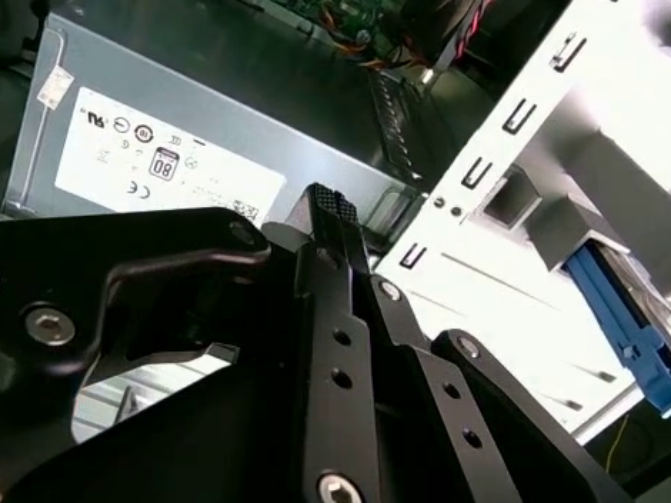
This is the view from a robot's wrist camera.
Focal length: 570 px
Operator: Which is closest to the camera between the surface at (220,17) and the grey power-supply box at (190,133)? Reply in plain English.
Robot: Of the grey power-supply box at (190,133) and the surface at (220,17), the one nearer the lens is the grey power-supply box at (190,133).
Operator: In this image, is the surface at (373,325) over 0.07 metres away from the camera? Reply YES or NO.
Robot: YES
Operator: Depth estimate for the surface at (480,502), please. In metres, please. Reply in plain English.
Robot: Along the camera's viewing axis, the surface at (480,502) is 0.073 metres out.
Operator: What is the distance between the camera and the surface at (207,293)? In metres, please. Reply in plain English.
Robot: The camera sees the surface at (207,293) at a depth of 0.106 metres.
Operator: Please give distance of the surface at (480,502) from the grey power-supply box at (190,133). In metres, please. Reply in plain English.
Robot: The actual distance between the surface at (480,502) and the grey power-supply box at (190,133) is close to 0.160 metres.
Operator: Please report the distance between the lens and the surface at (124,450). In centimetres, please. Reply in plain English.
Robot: The surface at (124,450) lies at roughly 6.5 centimetres from the camera.
